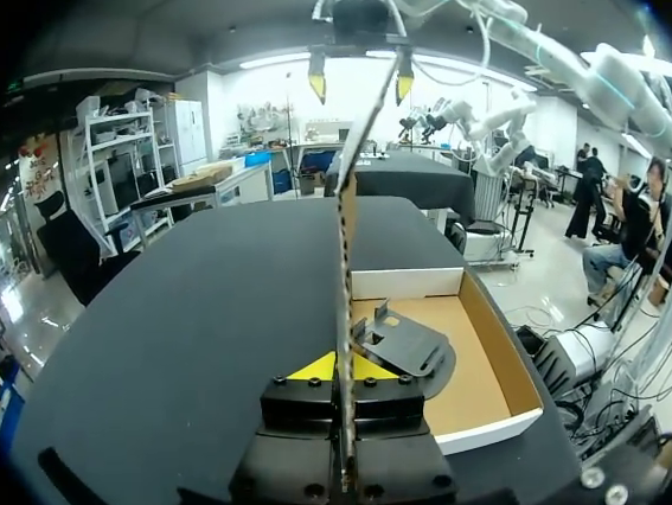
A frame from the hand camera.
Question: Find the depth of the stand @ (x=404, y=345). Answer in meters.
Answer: It's about 0.215 m away.

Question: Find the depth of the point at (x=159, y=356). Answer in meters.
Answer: It's about 0.221 m away.

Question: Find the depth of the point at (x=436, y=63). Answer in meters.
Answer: It's about 3.364 m away.

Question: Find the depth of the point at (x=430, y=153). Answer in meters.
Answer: It's about 3.813 m away.

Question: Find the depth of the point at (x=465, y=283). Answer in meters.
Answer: It's about 0.282 m away.

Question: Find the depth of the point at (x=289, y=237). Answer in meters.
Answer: It's about 0.488 m away.

